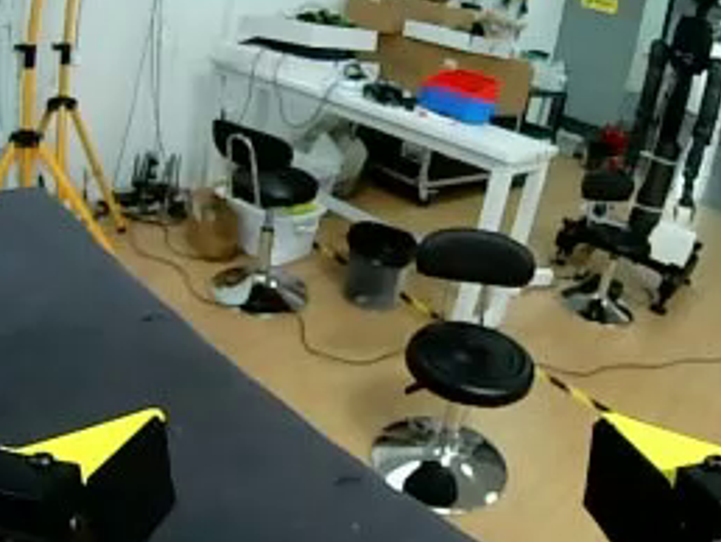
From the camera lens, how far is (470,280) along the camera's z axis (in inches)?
58.48

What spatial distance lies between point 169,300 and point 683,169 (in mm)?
2772

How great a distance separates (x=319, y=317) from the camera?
7.078 feet

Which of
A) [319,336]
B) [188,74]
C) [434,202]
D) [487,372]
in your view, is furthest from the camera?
[434,202]

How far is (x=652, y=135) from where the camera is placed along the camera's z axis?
2710 millimetres

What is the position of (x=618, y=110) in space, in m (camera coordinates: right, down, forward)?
(2.489, -1.520, 5.139)

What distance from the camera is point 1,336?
1.669 feet

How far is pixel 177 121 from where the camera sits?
108.12 inches

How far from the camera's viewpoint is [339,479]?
44.2 centimetres

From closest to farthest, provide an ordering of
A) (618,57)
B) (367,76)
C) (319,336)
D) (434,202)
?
(319,336)
(367,76)
(434,202)
(618,57)

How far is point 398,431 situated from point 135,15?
6.758 feet

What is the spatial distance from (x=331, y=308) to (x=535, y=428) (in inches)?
34.96

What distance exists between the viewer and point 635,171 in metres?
2.808

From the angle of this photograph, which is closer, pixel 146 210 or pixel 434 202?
pixel 146 210

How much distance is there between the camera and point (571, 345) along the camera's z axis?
7.445 ft

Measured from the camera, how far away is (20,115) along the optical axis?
1.850 meters

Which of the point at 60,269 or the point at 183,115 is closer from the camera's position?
the point at 60,269

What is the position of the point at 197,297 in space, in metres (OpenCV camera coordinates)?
(-0.609, 0.104, 2.143)

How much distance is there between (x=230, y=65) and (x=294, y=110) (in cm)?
76.7

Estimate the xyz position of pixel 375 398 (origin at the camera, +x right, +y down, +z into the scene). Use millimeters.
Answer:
(45, 389, 1777)

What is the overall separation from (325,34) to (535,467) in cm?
177.7

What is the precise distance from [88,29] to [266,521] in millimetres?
2435

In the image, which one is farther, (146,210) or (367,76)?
(146,210)
